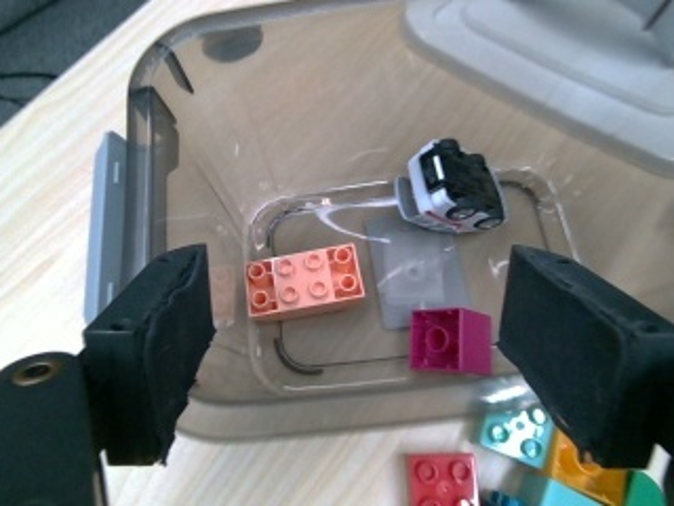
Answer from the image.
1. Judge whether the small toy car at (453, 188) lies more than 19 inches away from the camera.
no
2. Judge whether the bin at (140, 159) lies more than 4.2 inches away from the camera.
yes
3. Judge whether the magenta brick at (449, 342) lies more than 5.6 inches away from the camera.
yes
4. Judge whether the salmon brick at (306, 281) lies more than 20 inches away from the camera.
no
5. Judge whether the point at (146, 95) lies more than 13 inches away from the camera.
no
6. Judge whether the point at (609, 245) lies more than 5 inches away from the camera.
yes
